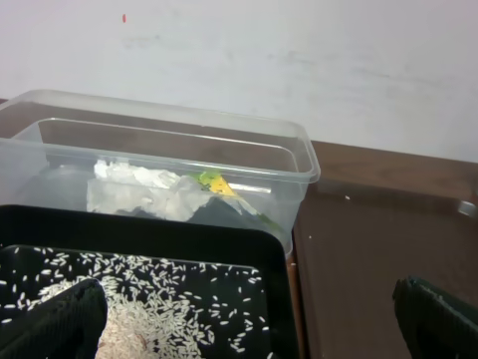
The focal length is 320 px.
To grasp the black tray at [5, 228], the jaws have to slide left.
For the fingertips to be even with the black tray at [5, 228], the arm must advance 0.173 m.
